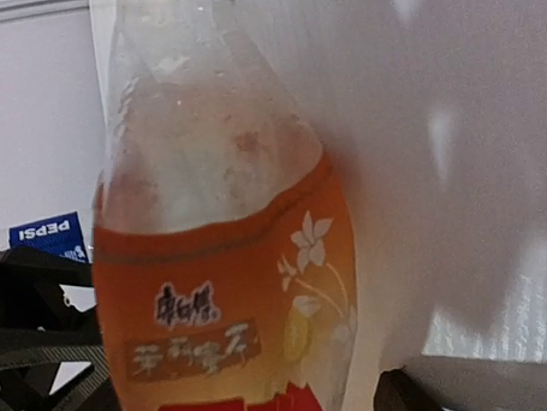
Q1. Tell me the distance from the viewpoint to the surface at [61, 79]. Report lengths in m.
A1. Around 0.592 m.

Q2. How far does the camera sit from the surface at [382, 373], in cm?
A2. Estimated at 9.4 cm.

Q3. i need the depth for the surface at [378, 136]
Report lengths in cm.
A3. 8.5 cm or so.

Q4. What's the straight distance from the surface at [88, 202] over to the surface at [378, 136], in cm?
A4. Somewhere around 63.9 cm.

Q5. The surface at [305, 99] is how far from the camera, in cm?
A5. It's 10.6 cm away.

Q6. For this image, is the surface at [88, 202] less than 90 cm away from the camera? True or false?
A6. True.

